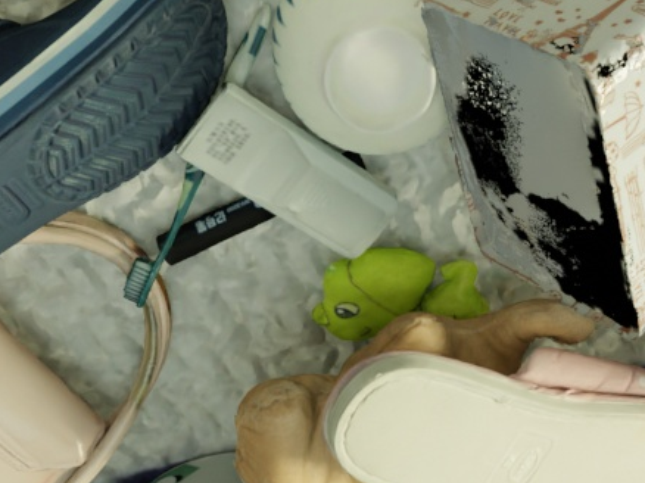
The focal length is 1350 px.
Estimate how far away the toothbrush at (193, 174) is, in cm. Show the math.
Edges: (269, 14), (130, 301)
Real size parallel to the image plane: about 18.1 cm
Apparent size = sqrt((269 - 130)^2 + (301 - 14)^2) = 319 px
Distance from the camera = focal length * real size / apparent size = 1350 * 18.1 / 319 = 76.6 cm
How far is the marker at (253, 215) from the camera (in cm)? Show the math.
Edges: (171, 247), (362, 156)
Real size parallel to the image plane: about 12.4 cm
Apparent size = sqrt((362 - 171)^2 + (247 - 156)^2) = 212 px
Distance from the camera = focal length * real size / apparent size = 1350 * 12.4 / 212 = 79.0 cm
